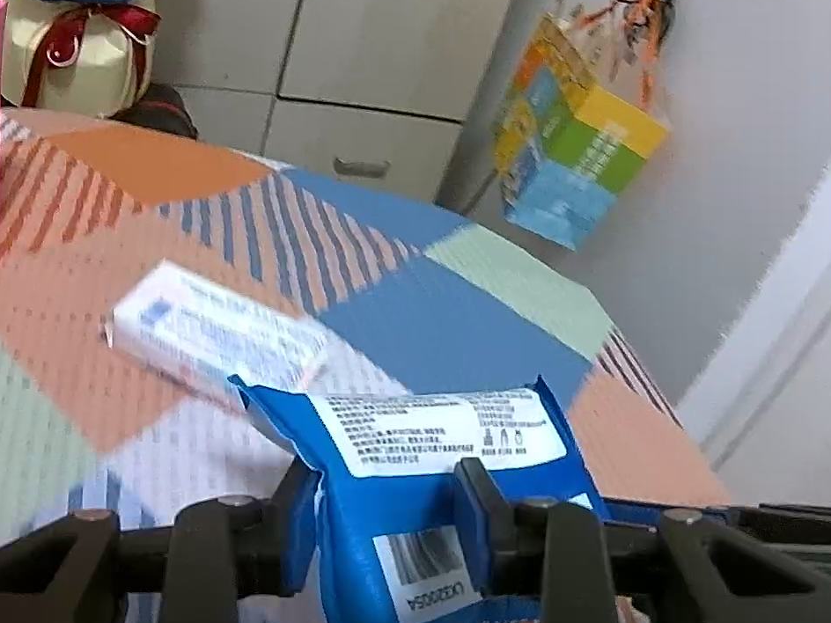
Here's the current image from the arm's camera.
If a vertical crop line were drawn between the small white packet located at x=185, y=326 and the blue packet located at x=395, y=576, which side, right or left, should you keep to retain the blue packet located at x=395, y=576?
right
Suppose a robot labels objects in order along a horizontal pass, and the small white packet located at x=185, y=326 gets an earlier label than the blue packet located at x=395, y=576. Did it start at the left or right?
left
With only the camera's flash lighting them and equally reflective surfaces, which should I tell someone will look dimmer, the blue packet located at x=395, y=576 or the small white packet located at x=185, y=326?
the small white packet
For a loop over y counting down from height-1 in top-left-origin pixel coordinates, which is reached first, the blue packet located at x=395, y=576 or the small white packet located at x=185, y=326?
the blue packet
